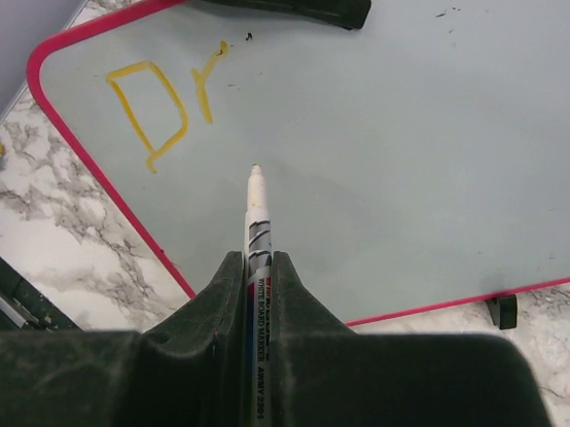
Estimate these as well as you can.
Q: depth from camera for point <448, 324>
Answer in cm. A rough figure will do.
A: 34 centimeters
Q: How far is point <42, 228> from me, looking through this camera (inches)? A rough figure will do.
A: 19 inches
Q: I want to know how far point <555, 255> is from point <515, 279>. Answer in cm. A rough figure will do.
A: 3 centimeters
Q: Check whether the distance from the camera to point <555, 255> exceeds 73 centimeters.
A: no
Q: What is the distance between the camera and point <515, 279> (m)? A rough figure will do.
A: 0.31 meters
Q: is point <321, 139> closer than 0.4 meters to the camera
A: yes
